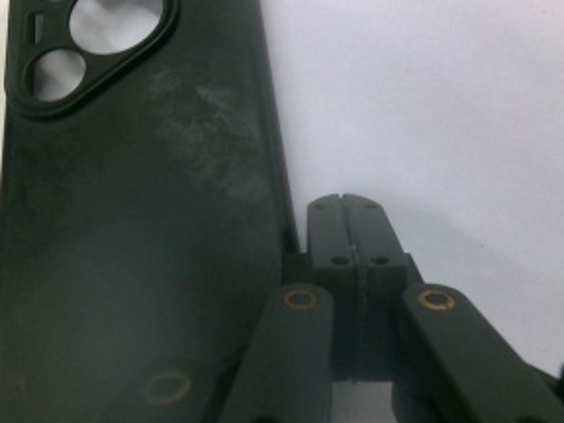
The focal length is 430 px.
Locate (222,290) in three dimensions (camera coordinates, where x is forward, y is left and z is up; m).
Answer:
(0.088, 0.012, -0.016)

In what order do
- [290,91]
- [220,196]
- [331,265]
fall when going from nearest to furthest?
[331,265] → [220,196] → [290,91]

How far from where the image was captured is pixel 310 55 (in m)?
0.132

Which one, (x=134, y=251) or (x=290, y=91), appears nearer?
(x=134, y=251)

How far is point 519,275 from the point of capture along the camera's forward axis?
0.107 m

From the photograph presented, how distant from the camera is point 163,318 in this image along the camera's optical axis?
3.47 inches

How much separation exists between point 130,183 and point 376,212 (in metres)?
0.055

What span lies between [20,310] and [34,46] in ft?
0.266

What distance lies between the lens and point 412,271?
0.258 ft

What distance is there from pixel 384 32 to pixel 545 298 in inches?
3.53

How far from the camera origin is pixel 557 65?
12.1cm

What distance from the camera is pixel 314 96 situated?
0.418ft

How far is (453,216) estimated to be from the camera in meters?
0.113

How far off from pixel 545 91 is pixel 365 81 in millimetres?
53

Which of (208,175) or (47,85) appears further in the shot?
(47,85)

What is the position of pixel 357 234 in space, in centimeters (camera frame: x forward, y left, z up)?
(8.2, -1.5, -0.4)

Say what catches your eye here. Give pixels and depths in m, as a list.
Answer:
- phone case (132, 243): 0.093 m

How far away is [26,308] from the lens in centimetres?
9.3
